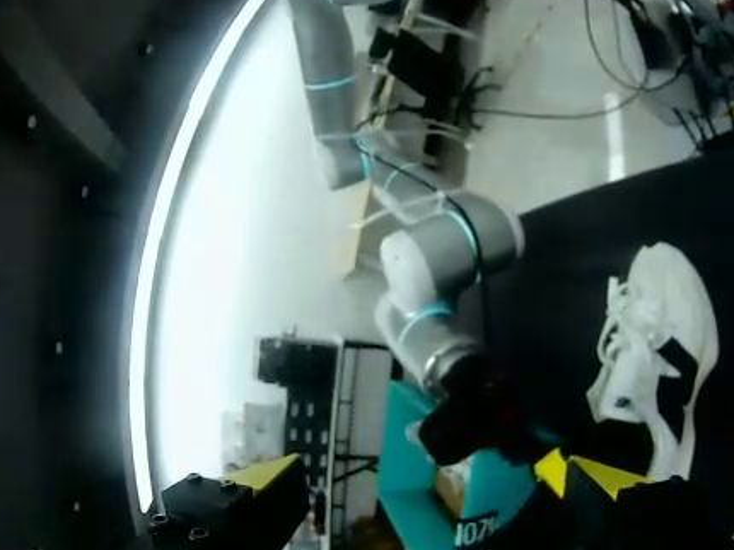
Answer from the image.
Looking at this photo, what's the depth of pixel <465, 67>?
3.30 m
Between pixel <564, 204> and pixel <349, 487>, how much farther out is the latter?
2.58 m
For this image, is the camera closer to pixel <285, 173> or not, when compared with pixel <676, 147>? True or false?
false
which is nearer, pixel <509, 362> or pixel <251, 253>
pixel <509, 362>
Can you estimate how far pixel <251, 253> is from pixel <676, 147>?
3.11 m
